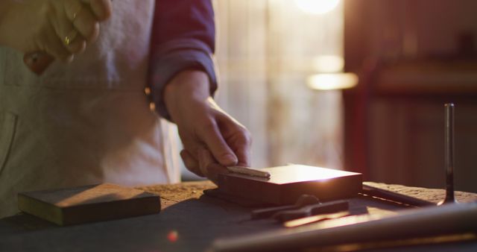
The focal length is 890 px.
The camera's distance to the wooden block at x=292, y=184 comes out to 115.3 centimetres.
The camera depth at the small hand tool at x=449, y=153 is 118.5 centimetres.
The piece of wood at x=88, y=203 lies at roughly 110.8 centimetres from the camera.
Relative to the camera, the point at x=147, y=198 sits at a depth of 113.8 centimetres.
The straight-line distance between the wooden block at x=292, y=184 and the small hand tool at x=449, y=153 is 21.7 centimetres.
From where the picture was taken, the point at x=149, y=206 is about 114.1 centimetres away.
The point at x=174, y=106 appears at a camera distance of 153.3 centimetres.
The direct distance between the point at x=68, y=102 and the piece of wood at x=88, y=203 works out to 45.7 centimetres.
